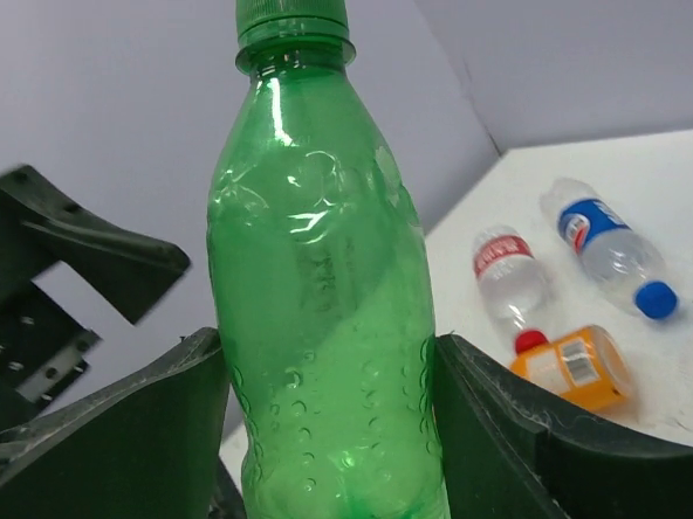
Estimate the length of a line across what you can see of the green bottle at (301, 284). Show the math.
Physical span ≈ 5.3 cm
Edges: (215, 293), (428, 271)
Span in the image = √((428 − 215)² + (293 − 271)²) = 214 px
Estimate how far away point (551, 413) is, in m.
0.09
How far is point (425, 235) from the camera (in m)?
0.89
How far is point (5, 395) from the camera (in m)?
0.23
